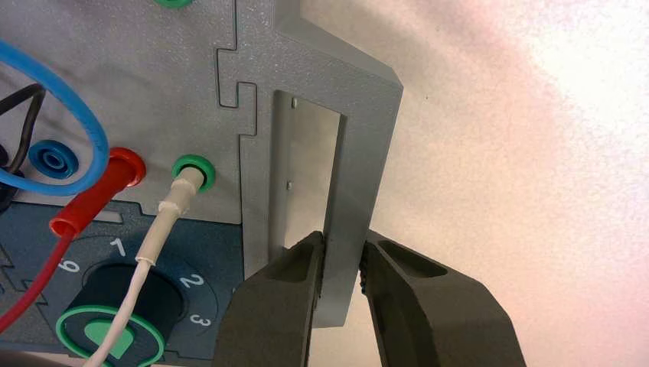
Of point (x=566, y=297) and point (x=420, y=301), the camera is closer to point (x=420, y=301).
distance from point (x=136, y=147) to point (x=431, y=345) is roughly 10 cm
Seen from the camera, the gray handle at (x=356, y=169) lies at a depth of 11 cm.
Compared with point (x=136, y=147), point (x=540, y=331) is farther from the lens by 19 cm.
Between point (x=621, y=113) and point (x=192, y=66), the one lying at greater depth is point (x=621, y=113).
